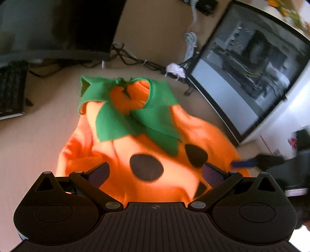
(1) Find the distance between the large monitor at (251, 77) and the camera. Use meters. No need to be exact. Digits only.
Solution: 0.35
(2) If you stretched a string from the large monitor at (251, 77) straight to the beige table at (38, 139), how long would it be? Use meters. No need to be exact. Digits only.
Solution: 0.55
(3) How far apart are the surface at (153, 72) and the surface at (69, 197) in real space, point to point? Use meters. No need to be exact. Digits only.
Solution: 0.51
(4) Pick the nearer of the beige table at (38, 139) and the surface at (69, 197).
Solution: surface at (69, 197)
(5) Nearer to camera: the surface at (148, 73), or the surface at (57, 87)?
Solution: surface at (57, 87)
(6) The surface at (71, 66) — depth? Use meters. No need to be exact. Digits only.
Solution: 0.35
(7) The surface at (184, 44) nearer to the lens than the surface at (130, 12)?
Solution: No
